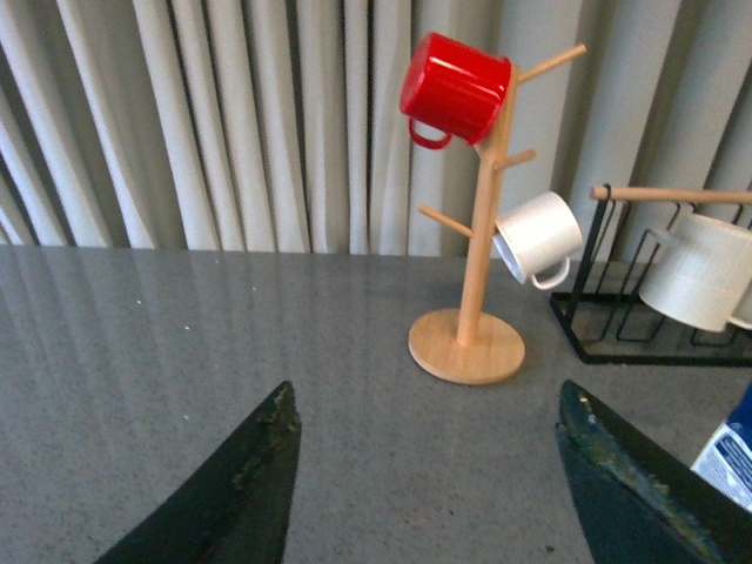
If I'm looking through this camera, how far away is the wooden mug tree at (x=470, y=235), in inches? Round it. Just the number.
18

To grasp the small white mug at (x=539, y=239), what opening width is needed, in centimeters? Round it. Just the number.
8

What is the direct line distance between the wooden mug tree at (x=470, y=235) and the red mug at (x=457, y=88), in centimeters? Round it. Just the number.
14

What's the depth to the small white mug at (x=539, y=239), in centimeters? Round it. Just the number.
44

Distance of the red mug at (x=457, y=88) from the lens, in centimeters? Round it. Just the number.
36

